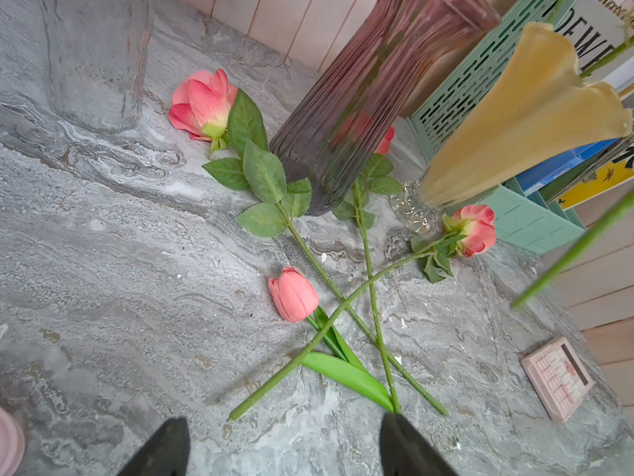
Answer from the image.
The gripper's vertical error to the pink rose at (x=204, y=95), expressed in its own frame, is 3.5 in up.
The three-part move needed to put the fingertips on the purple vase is 3.7 in right, 5.2 in up and 7.2 in forward.
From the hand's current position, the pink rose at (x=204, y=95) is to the left.
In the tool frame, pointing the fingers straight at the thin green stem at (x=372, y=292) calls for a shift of 3.8 in right and 3.6 in down.
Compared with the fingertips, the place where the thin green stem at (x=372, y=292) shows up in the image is higher.
